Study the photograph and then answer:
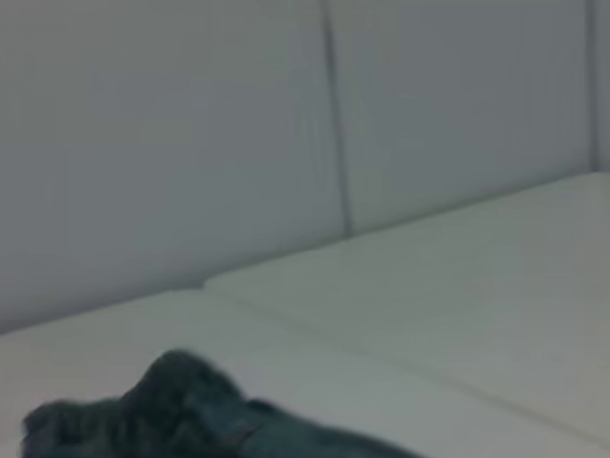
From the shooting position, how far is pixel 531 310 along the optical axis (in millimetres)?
734

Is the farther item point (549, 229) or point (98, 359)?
point (549, 229)

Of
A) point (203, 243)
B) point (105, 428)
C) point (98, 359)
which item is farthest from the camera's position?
point (203, 243)

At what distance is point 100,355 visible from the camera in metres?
0.729

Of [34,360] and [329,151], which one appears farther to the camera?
[329,151]

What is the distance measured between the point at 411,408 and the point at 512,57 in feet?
1.802

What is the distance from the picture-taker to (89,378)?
0.685 metres

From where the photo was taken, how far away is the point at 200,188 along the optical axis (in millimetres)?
872

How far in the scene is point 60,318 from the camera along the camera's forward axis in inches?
32.82

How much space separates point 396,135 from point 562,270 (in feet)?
0.756

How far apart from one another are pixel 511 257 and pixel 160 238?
0.313 meters

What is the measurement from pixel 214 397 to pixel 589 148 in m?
0.707

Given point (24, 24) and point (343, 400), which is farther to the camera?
point (24, 24)

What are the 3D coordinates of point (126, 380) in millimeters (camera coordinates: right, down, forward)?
(-124, 105, 675)

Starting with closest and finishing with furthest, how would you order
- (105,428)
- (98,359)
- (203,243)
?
(105,428) < (98,359) < (203,243)

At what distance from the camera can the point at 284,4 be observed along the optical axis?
870 millimetres

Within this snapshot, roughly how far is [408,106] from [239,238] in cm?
21.8

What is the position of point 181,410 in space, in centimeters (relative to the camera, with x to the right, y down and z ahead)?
(-6.9, 10.2, 54.5)

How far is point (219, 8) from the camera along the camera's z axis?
2.758ft

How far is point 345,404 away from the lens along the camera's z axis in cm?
59.9

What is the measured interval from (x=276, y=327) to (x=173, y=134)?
0.676ft

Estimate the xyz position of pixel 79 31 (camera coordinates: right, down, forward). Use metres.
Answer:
(-0.181, -0.159, 0.783)

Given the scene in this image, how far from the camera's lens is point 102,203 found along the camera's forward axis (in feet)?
2.719
